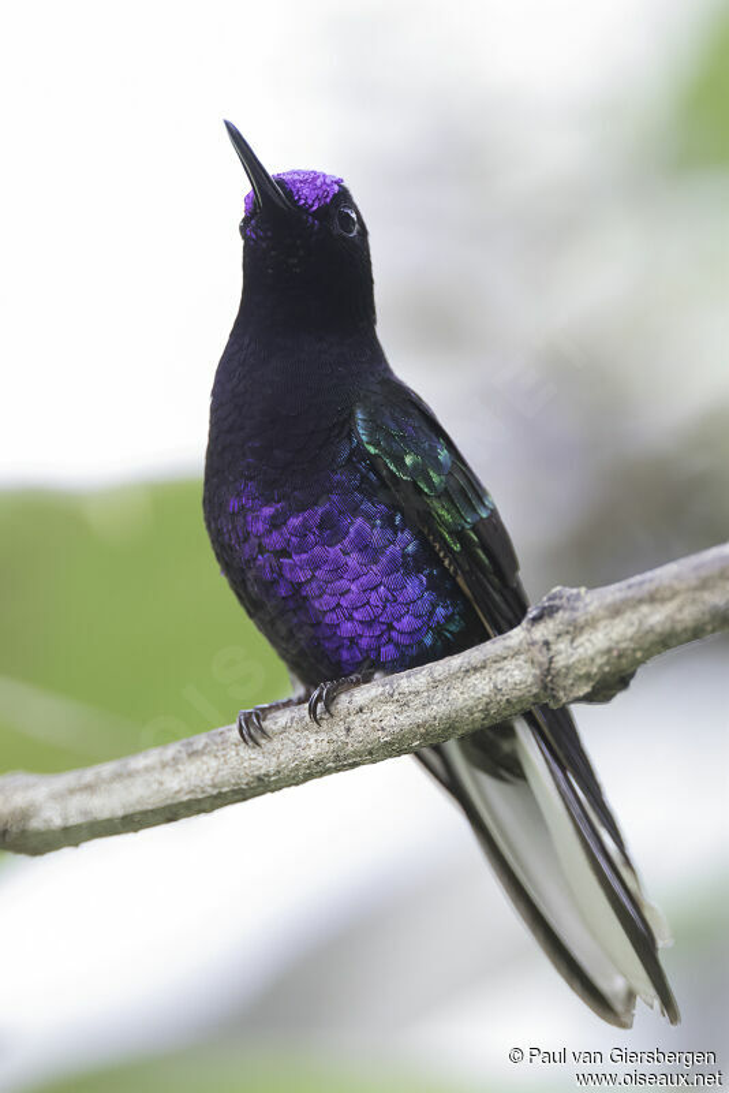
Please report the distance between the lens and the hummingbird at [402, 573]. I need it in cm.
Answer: Around 20.4 centimeters.
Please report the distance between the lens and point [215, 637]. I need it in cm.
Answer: Around 21.8 centimeters.
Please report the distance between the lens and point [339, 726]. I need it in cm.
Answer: Around 18.1 centimeters.
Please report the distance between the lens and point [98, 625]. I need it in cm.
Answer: Around 21.2 centimeters.
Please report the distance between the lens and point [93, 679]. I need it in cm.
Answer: Around 21.1 centimeters.
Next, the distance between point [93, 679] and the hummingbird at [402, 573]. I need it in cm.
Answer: About 4.1 centimeters apart.
